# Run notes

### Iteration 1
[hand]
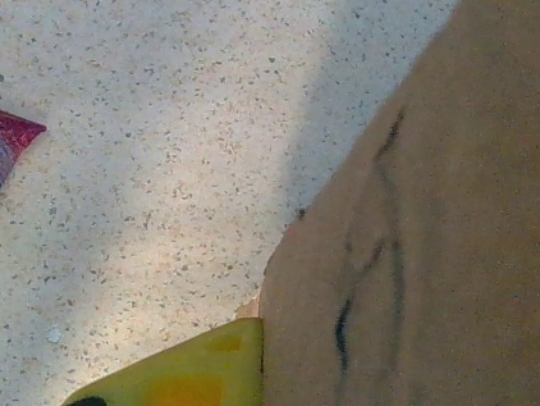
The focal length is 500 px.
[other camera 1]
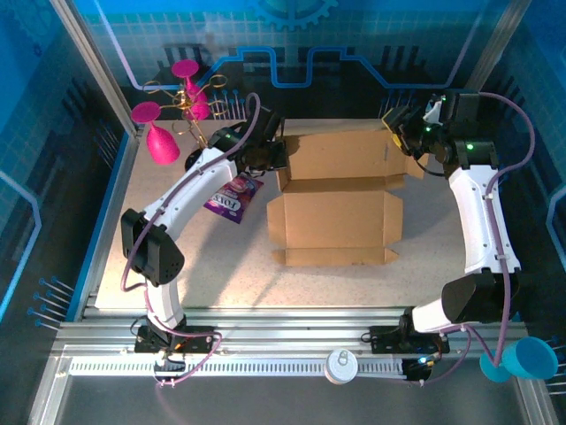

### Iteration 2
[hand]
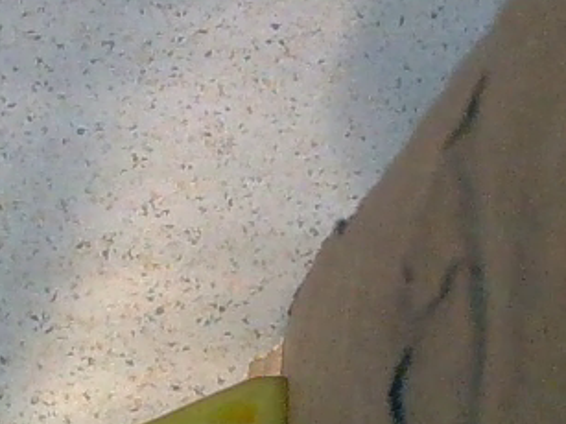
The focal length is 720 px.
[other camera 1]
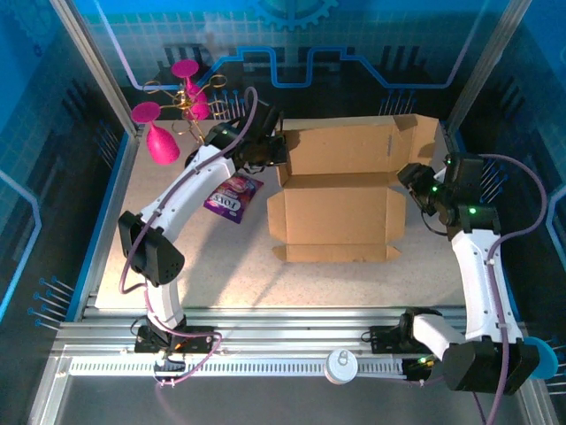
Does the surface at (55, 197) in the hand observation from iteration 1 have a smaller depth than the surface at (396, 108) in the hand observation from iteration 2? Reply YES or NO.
YES
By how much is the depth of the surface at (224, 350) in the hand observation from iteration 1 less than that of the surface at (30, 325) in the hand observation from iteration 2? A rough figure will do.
239 millimeters
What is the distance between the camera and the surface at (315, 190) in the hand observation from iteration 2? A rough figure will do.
approximately 361 millimeters
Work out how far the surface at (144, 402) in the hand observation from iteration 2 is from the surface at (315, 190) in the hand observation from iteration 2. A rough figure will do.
approximately 128 millimeters
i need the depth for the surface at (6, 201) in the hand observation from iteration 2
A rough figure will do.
approximately 317 millimeters
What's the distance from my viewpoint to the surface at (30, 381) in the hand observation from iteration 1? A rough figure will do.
approximately 286 millimeters
